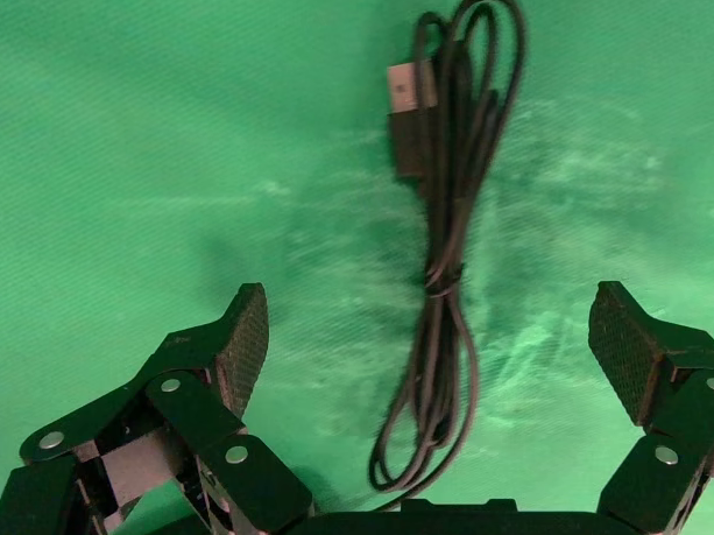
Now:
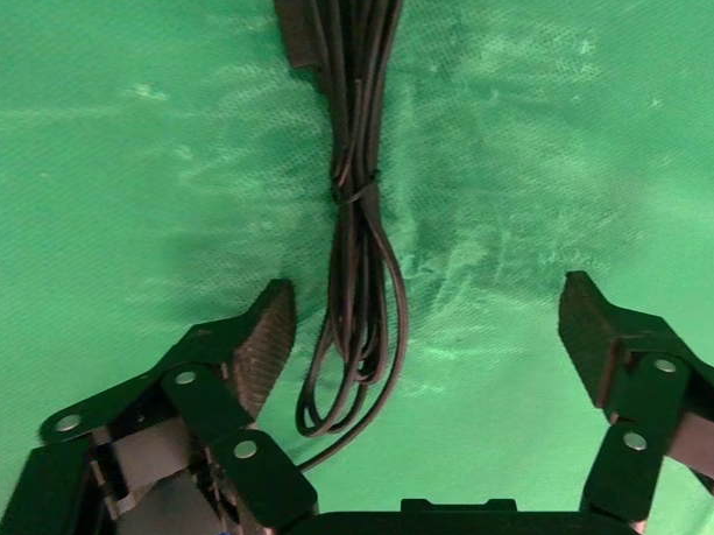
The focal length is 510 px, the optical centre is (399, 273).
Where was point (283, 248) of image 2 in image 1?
[370, 322]
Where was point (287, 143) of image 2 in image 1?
[384, 234]
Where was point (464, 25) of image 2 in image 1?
[545, 142]
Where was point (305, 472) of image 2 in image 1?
hidden
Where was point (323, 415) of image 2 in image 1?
[394, 472]
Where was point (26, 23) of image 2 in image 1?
[186, 131]
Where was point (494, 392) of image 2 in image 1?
[546, 460]
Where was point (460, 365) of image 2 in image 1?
[517, 433]
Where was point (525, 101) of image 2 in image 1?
[595, 207]
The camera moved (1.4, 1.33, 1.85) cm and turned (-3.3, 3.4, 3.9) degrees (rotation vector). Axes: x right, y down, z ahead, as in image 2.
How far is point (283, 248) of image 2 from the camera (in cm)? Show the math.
In image 1: (370, 322)
Lens distortion: small
With the camera's turn undone = (370, 322) rotated by (3.3, -3.4, -3.9) degrees = (342, 296)
Disparity in x = 342 - 283 = 59 px
Pixels from centre = 342 - 399 = -57 px
Depth = (focal length * move right - pixels from centre * move ahead) / disparity = (510 * 1.4 - (-57) * 1.85) / 59 = (714 - (-105.45)) / 59 = 819.45 / 59 = 13.9 cm
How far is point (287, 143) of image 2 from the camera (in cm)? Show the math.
In image 1: (384, 234)
Lens distortion: small
With the camera's turn undone = (384, 234) rotated by (3.3, -3.4, -3.9) degrees = (350, 206)
Disparity in x = 350 - 287 = 63 px
Pixels from centre = 350 - 399 = -49 px
Depth = (focal length * move right - pixels from centre * move ahead) / disparity = (510 * 1.4 - (-49) * 1.85) / 63 = (714 - (-90.65)) / 63 = 804.65 / 63 = 12.8 cm
